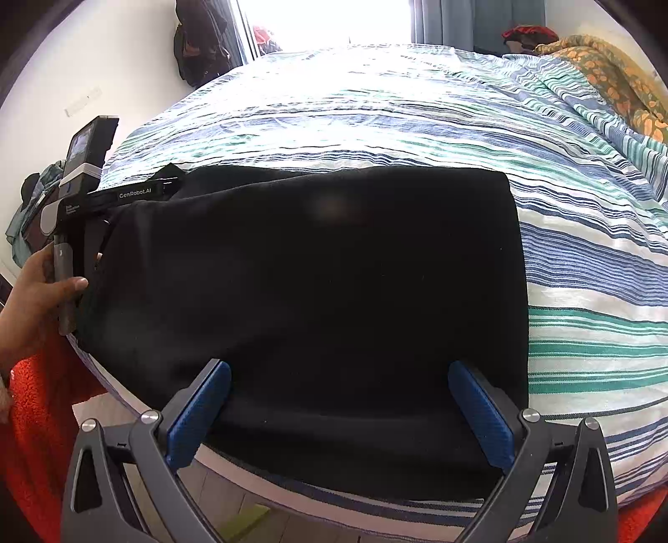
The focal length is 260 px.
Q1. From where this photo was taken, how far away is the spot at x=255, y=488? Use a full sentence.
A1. Looking through the camera, the spot at x=255, y=488 is about 91 mm away.

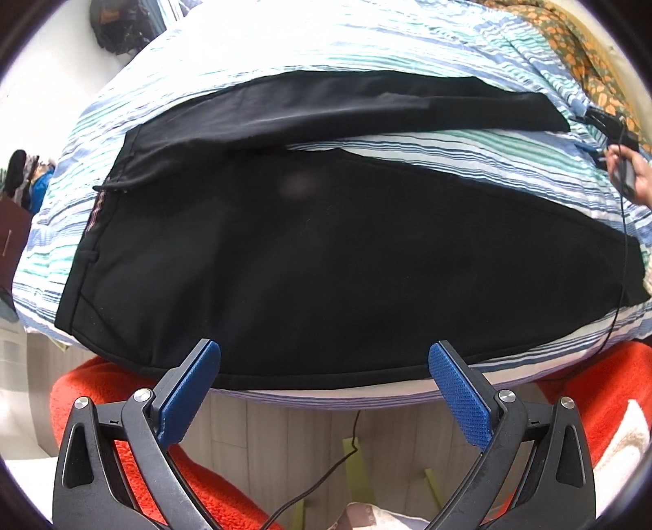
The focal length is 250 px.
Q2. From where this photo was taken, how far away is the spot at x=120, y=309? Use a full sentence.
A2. Looking through the camera, the spot at x=120, y=309 is about 182 mm away.

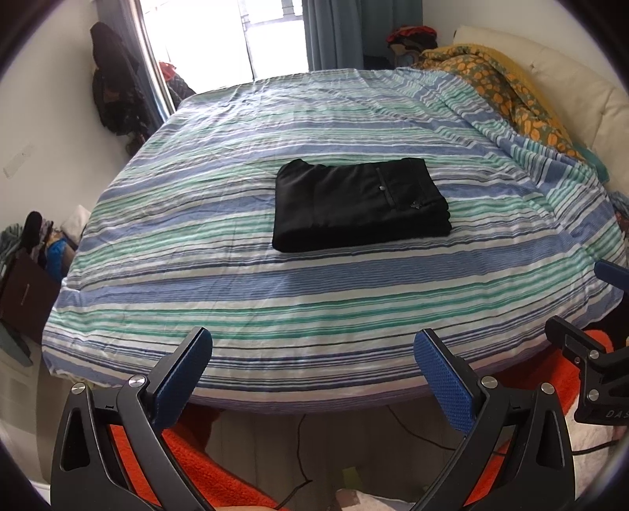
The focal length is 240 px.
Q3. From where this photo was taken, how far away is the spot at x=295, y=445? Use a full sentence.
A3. Looking through the camera, the spot at x=295, y=445 is about 586 mm away.

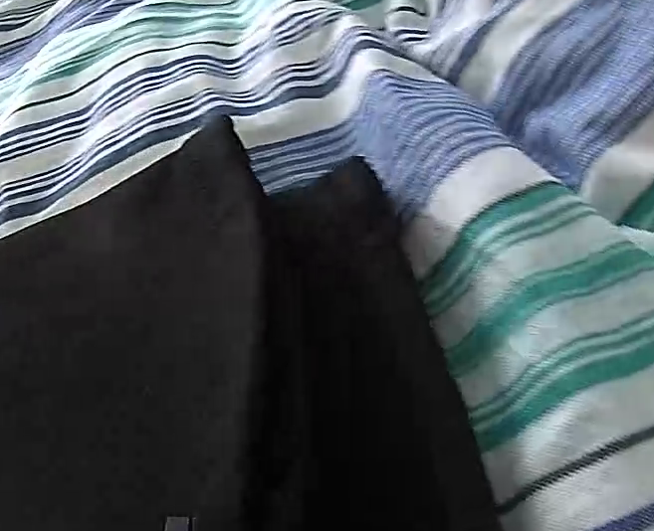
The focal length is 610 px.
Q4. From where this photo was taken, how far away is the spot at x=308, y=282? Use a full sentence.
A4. Looking through the camera, the spot at x=308, y=282 is about 148 mm away.

